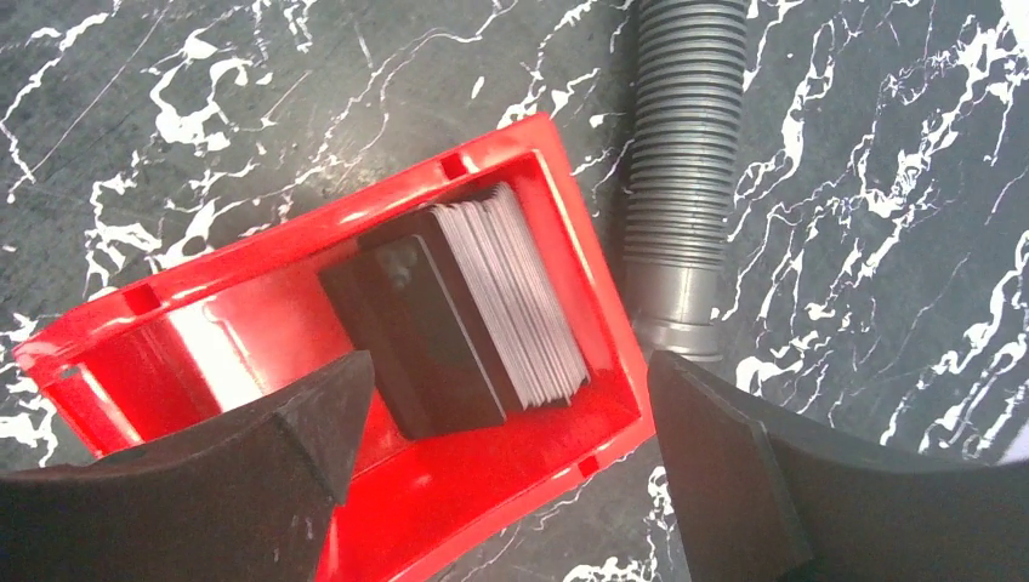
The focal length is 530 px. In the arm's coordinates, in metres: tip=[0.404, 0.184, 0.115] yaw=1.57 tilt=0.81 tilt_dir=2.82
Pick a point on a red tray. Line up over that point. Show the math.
Red tray: pixel (212, 332)
Where the gripper would land: (464, 332)
Offset right in the picture ≈ -0.093 m
Offset up in the picture ≈ -0.002 m
Picture right, in the arm's axes = (cos(yaw), sin(yaw)) = (cos(1.57), sin(1.57)) = (0.001, 1.000)
Picture up, in the arm's axes = (-sin(yaw), cos(yaw)) = (-1.000, 0.001)
Move = offset right × picture right + offset up × picture up = -0.093 × (0.001, 1.000) + (-0.002) × (-1.000, 0.001) = (0.002, -0.093) m
Target = tip + move = (0.404, 0.184) + (0.002, -0.093) = (0.406, 0.091) m
Distance to move = √(0.002² + (-0.093)²) = 0.093 m
Already lined up (within 0.02 m)? 0.093 ≥ 0.02, so no
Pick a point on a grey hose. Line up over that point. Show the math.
Grey hose: pixel (691, 69)
Where the gripper would land: (464, 332)
Offset right in the picture ≈ 0.099 m
Offset up in the picture ≈ 0.106 m
Picture right, in the arm's axes = (cos(yaw), sin(yaw)) = (cos(1.57), sin(1.57)) = (0.001, 1.000)
Picture up, in the arm's axes = (-sin(yaw), cos(yaw)) = (-1.000, 0.001)
Move = offset right × picture right + offset up × picture up = 0.099 × (0.001, 1.000) + 0.106 × (-1.000, 0.001) = (-0.106, 0.099) m
Target = tip + move = (0.404, 0.184) + (-0.106, 0.099) = (0.298, 0.283) m
Distance to move = √((-0.106)² + 0.099²) = 0.145 m
Already lined up (within 0.02 m)? 0.145 ≥ 0.02, so no
